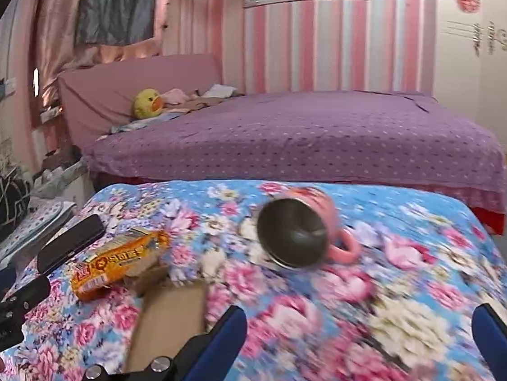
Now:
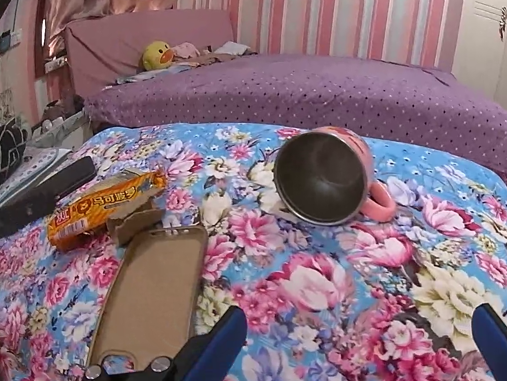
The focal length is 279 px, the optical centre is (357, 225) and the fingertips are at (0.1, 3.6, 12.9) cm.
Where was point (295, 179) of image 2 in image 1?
[274, 234]
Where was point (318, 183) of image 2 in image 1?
[292, 237]
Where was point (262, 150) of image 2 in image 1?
[248, 206]
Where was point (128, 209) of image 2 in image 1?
[141, 267]
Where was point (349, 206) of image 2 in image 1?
[318, 254]
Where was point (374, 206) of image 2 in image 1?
[338, 251]
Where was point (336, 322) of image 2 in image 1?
[308, 347]
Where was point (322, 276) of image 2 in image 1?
[298, 313]
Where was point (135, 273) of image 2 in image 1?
[152, 318]
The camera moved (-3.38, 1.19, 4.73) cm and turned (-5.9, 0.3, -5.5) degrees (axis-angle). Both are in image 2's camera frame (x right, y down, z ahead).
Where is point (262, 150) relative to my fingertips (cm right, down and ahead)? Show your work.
Same point in image 1: (248, 206)
Lens distortion: too large to triangulate
Depth ≈ 31.0 cm
Right of the camera ≈ -11.3 cm
Down from the camera ≈ -8.9 cm
Offset = (right, down, depth) - fingertips = (-11.3, -8.9, 31.0) - (0.1, 3.6, 12.9) = (-11.4, -12.5, 18.1) cm
If I closed now, would that point be between the fingertips? no
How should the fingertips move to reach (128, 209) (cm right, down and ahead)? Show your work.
Same point in image 1: (141, 267)
Lens distortion: too large to triangulate
Depth ≈ 16.4 cm
Right of the camera ≈ -18.1 cm
Down from the camera ≈ -1.2 cm
Offset = (right, down, depth) - fingertips = (-18.1, -1.2, 16.4) - (0.1, 3.6, 12.9) = (-18.2, -4.8, 3.5) cm
If I closed now, would that point be between the fingertips? no
